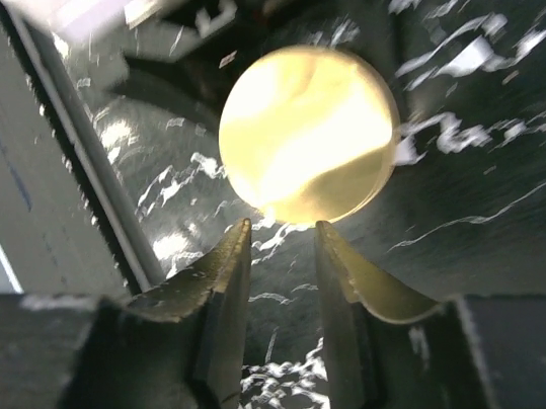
The real width of the shiny gold metal lid is roughly 8.4 cm.
